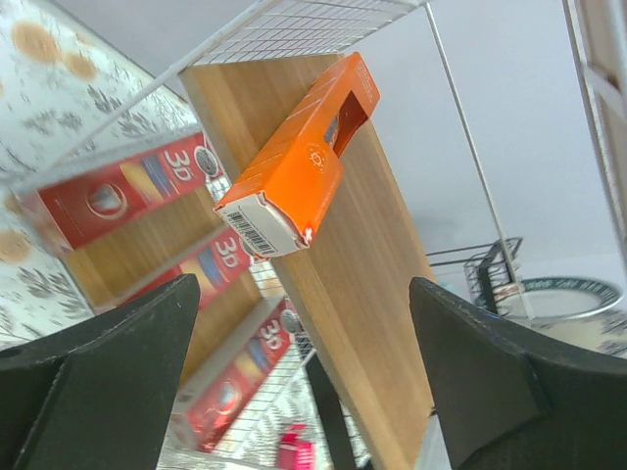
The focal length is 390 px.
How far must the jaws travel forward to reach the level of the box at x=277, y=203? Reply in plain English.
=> The approach-axis offset between the TCP and the box at x=277, y=203 is 3.3 centimetres.
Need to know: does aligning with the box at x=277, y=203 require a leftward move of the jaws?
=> Yes.
